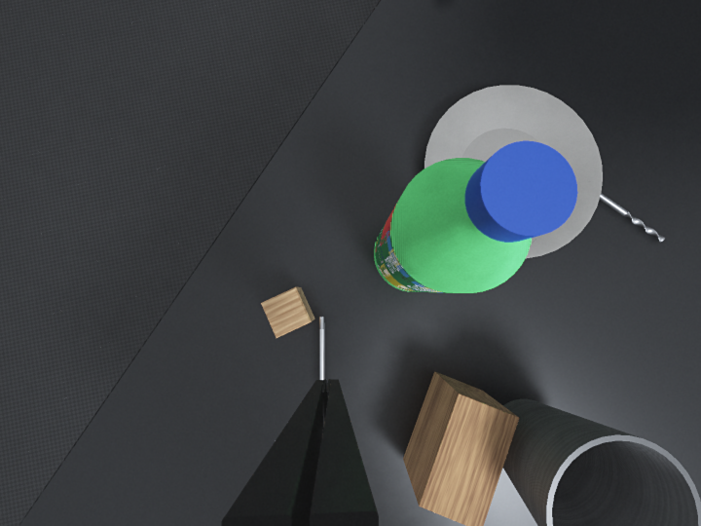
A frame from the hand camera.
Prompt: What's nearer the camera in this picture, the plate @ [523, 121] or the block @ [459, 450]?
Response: The block

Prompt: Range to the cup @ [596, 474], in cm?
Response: 22.1 cm

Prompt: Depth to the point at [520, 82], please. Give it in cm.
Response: 28.5 cm

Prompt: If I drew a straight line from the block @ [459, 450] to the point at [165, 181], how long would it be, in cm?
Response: 106.6 cm

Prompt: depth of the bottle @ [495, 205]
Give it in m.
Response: 0.095 m

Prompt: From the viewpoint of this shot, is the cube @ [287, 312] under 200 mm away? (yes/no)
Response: No

